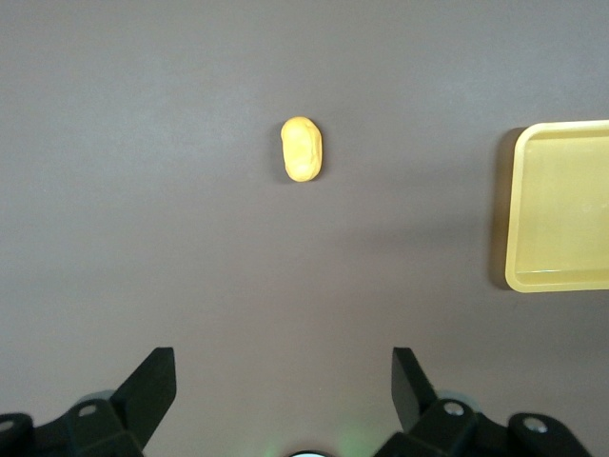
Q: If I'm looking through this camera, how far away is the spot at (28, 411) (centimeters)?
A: The estimated depth of the spot at (28, 411) from the camera is 68.4 centimetres.
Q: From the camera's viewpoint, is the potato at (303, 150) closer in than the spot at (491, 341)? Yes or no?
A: Yes.
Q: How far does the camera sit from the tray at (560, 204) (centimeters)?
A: Relative to the camera, the tray at (560, 204) sits at a depth of 57.5 centimetres.
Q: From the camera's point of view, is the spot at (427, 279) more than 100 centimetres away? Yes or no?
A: No.
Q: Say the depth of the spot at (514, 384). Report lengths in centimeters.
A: From the viewpoint of this photo, the spot at (514, 384) is 64.6 centimetres away.
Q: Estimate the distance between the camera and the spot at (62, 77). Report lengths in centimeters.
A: Looking through the camera, the spot at (62, 77) is about 55.3 centimetres away.
